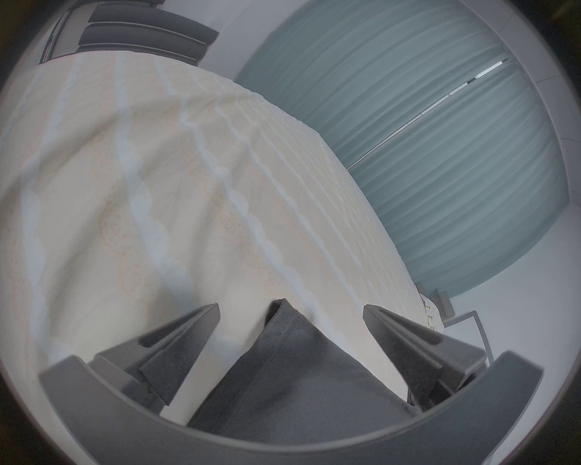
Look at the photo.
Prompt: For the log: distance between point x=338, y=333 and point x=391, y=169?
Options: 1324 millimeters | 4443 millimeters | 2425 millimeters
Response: 1324 millimeters

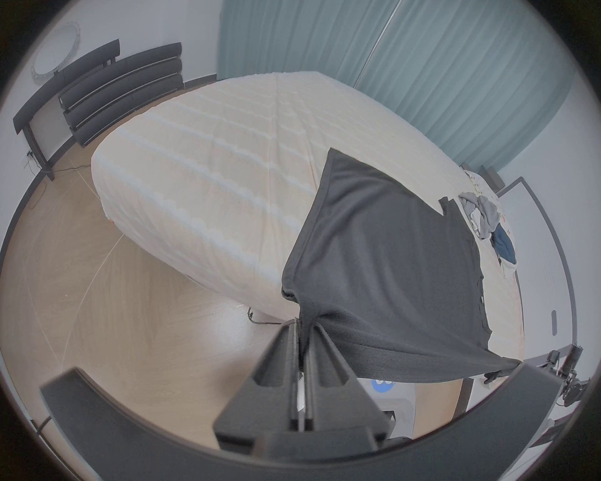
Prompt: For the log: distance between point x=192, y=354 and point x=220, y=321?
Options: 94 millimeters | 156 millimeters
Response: 156 millimeters

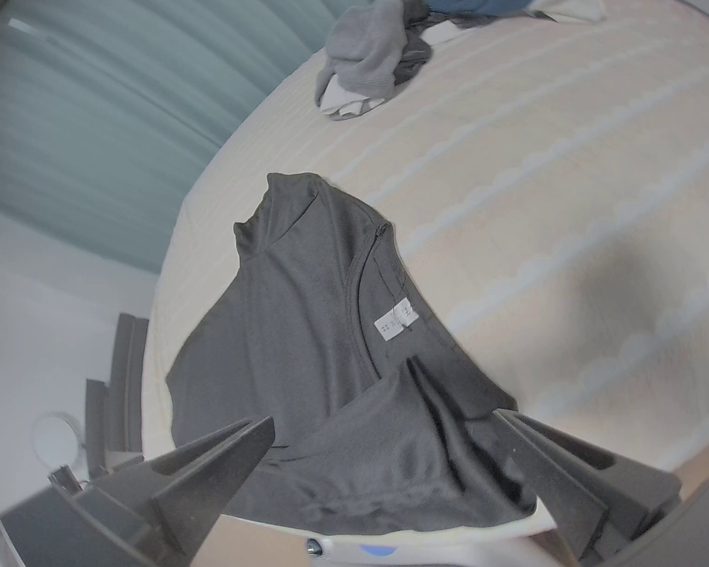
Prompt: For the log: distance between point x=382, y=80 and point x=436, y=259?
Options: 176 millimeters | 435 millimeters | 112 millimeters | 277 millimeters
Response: 277 millimeters

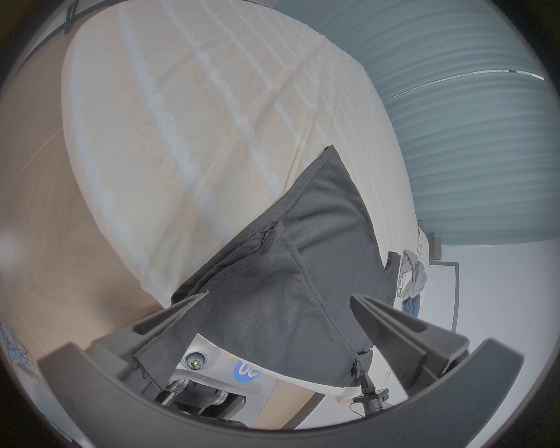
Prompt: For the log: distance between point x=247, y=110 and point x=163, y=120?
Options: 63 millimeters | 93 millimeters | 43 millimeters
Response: 93 millimeters

